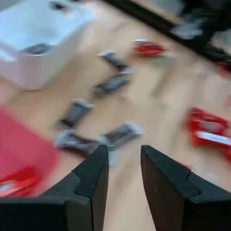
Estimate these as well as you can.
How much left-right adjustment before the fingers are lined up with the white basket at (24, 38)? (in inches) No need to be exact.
Left: 7 inches
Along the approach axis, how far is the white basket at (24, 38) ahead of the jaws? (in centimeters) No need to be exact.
Approx. 35 centimeters
